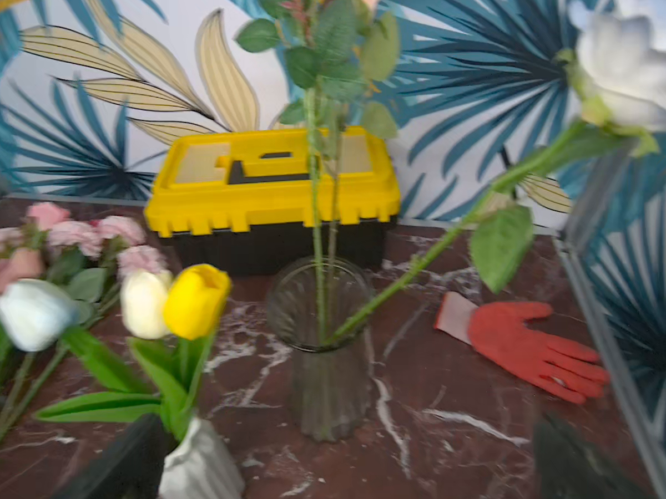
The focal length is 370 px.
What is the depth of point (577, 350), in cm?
52.6
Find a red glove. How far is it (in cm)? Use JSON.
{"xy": [538, 356], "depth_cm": 52.2}
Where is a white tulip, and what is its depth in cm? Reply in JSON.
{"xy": [35, 310], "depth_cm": 23.4}
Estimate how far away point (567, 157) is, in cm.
20.8
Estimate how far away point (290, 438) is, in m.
0.464
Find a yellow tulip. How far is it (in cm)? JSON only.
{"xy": [197, 296], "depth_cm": 22.6}
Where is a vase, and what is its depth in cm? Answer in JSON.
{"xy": [323, 425], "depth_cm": 43.3}
